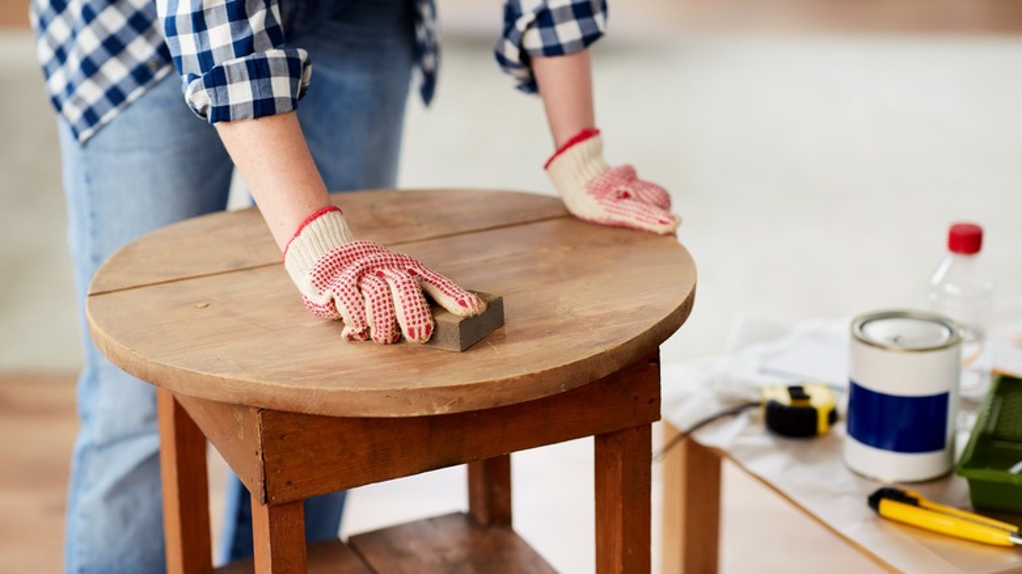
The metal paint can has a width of 0.1 m.
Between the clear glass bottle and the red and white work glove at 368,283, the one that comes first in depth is the red and white work glove.
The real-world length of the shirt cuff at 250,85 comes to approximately 0.1 m.
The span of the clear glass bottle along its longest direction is 0.2 m.
